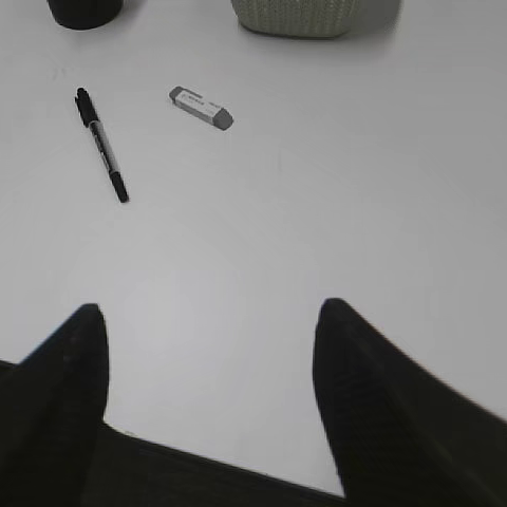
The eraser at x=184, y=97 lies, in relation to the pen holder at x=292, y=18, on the left side of it in the image.
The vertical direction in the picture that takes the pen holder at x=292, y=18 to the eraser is down.
